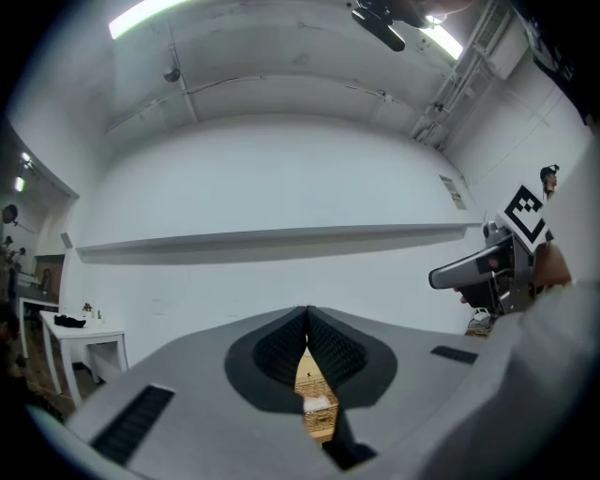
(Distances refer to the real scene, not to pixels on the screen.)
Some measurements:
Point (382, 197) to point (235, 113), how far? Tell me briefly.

Close to 188.7 cm.

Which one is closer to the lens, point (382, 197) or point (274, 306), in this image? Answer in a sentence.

Point (274, 306) is in front.

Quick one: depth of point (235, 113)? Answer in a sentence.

It's about 128.8 cm away.

